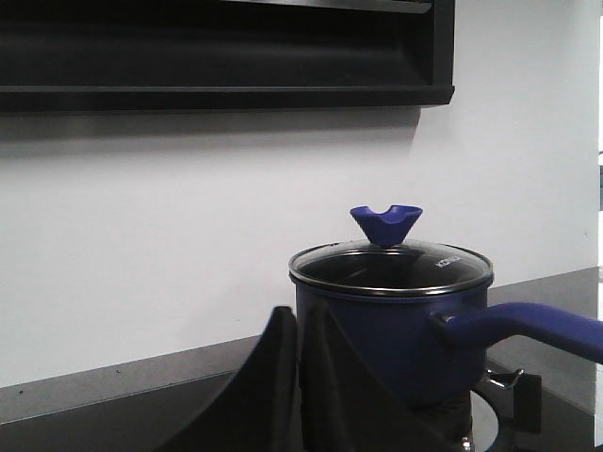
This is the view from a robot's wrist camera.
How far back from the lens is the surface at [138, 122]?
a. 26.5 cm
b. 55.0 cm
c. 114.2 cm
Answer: b
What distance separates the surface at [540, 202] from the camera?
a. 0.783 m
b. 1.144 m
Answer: a
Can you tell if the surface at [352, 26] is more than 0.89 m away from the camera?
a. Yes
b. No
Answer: b
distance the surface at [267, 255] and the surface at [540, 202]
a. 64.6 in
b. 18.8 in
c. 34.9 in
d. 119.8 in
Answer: b
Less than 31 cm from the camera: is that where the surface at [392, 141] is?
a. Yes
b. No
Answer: b
